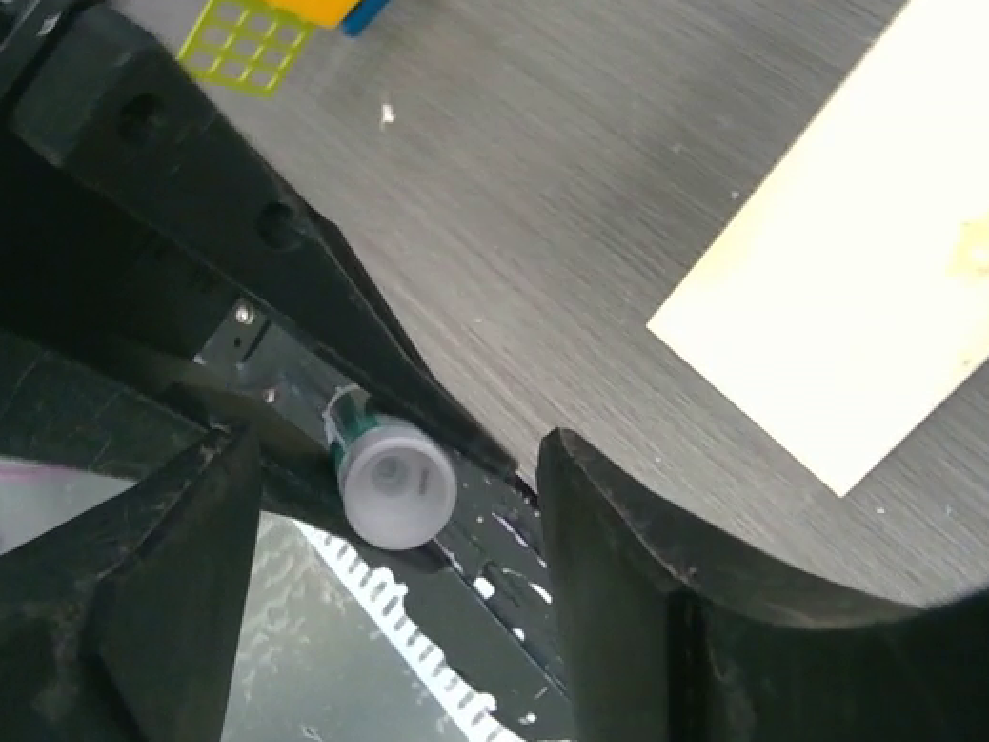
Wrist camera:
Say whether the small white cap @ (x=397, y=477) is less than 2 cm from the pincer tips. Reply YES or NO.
YES
